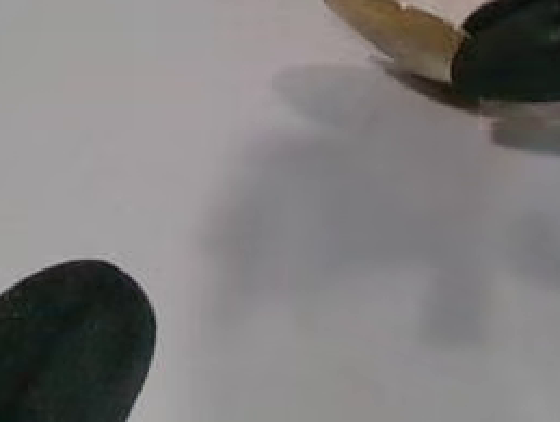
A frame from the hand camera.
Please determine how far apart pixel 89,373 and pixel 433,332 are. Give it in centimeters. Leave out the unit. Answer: 15.1
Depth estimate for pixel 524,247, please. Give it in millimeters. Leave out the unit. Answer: 234
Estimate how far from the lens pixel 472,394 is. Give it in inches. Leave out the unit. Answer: 8.3
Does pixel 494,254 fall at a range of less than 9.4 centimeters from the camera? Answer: no
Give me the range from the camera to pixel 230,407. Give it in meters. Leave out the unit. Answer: 0.223
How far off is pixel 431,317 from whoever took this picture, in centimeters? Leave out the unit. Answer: 22.7
